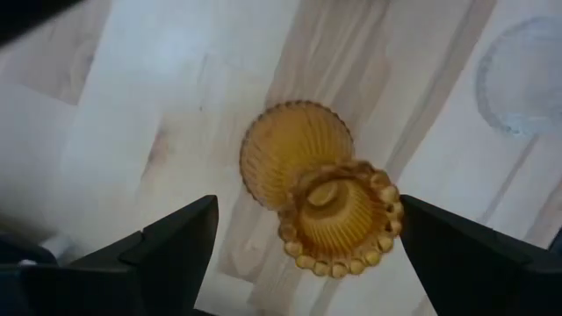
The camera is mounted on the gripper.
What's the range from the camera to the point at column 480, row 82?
7.1 inches
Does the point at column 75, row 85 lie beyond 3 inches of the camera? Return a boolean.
true
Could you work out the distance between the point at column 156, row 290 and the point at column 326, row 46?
5.5 inches
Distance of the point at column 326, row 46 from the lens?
6.1 inches
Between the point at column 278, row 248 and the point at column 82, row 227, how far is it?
4.2 inches
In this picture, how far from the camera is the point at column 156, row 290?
2.6 inches
